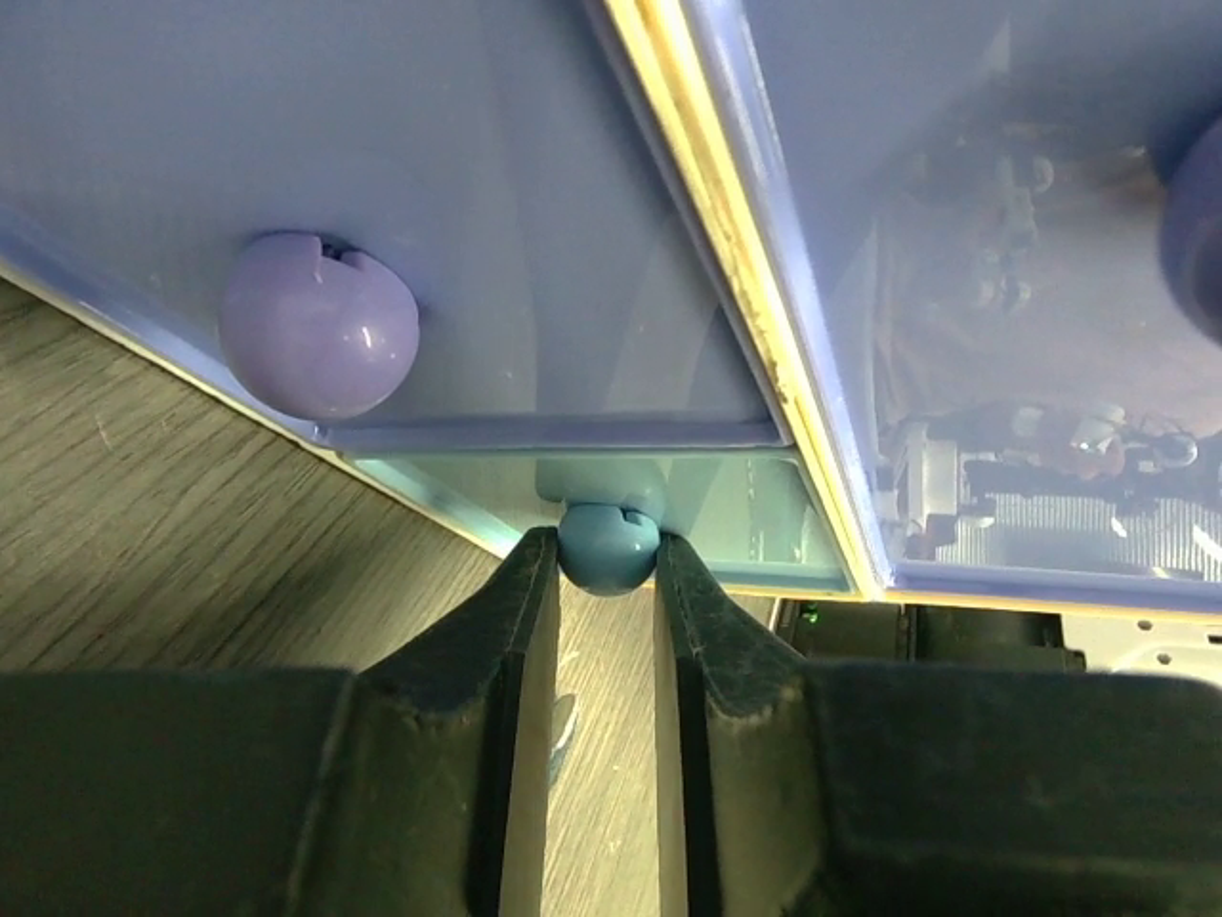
The breadth of the blue knob at (608, 543) is about 17 millimetres.
Of the two, the blue knob at (608, 543) and the blue drawer at (455, 138), the one nearest the camera is the blue drawer.
